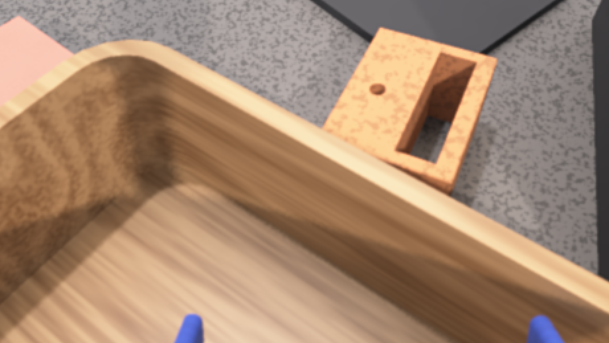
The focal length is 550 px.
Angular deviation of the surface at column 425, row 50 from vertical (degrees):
90
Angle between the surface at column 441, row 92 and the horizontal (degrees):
90
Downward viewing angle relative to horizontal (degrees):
54
